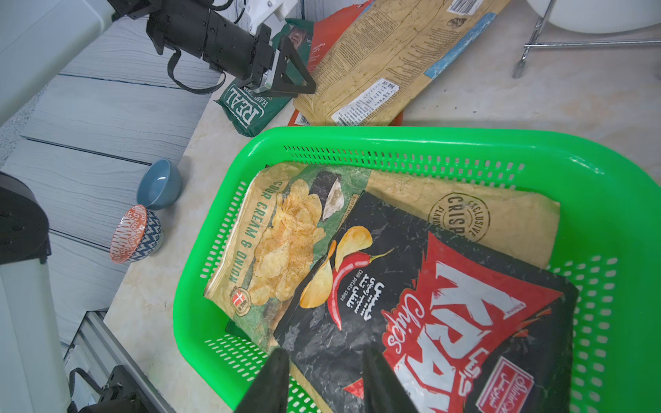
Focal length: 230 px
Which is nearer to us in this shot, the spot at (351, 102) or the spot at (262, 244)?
The spot at (262, 244)
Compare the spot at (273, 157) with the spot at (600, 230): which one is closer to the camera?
The spot at (600, 230)
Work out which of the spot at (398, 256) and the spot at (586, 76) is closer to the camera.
The spot at (398, 256)
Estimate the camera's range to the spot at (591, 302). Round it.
About 14 centimeters
